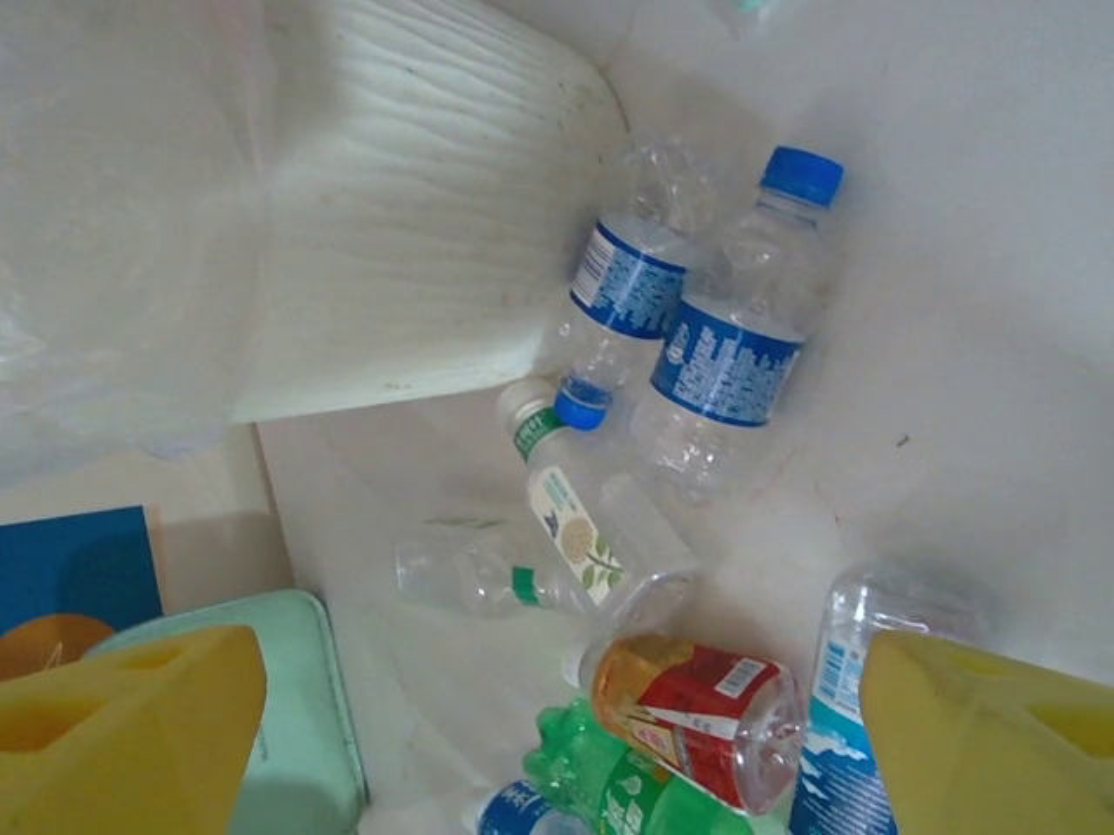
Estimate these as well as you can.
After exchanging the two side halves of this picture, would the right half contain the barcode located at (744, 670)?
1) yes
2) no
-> 2) no
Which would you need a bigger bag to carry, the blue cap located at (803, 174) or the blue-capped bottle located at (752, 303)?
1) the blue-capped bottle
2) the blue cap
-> 1) the blue-capped bottle
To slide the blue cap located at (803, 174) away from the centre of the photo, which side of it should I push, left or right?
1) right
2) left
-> 2) left
